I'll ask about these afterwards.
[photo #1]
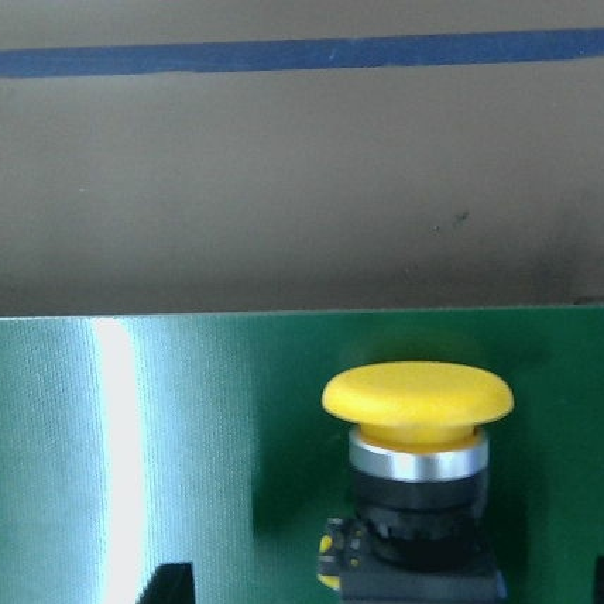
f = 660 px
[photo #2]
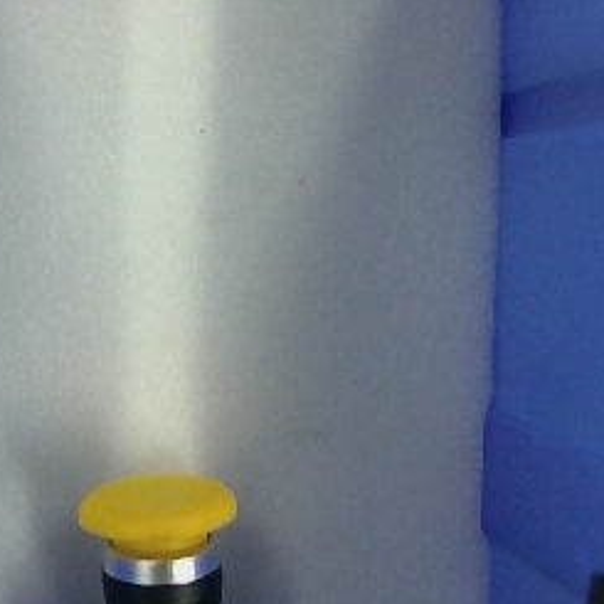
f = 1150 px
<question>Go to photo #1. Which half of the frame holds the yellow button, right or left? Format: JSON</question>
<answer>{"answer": "right"}</answer>
